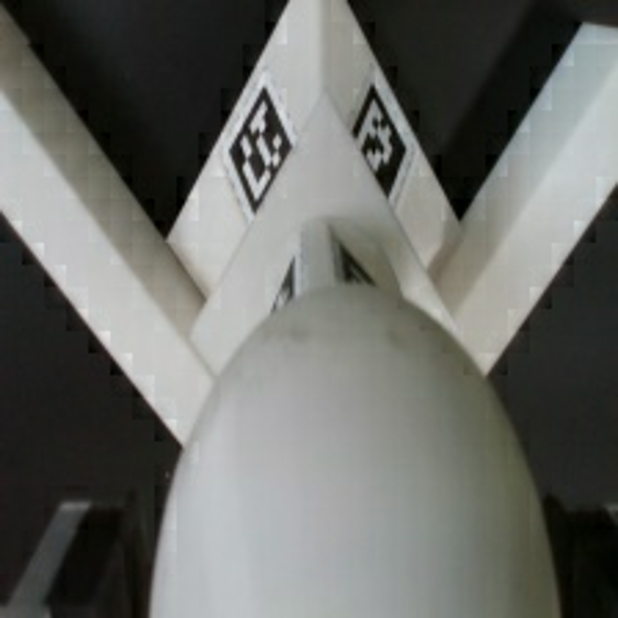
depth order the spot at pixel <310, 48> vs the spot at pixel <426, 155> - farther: the spot at pixel <426, 155>
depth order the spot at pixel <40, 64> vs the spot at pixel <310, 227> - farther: the spot at pixel <40, 64>
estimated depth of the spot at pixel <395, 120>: 0.168 m
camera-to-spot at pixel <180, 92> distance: 0.171 m
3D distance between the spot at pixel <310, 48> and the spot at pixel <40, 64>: 0.101 m
